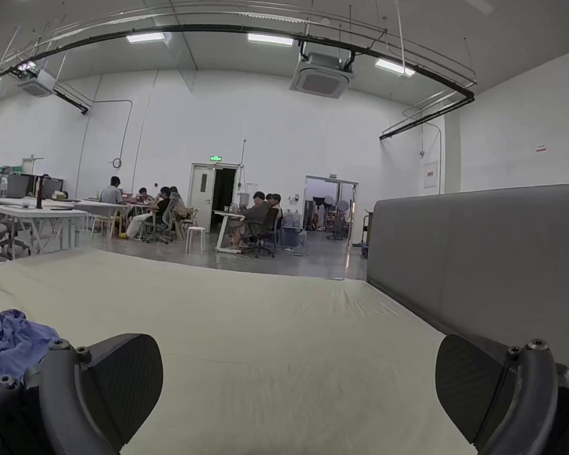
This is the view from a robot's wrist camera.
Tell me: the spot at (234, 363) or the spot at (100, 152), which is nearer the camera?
spot at (234, 363)
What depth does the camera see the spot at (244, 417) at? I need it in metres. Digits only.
0.35
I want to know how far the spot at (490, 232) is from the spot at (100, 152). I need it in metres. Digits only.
9.31
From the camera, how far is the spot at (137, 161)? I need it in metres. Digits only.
6.64
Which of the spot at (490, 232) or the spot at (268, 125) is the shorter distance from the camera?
spot at (490, 232)
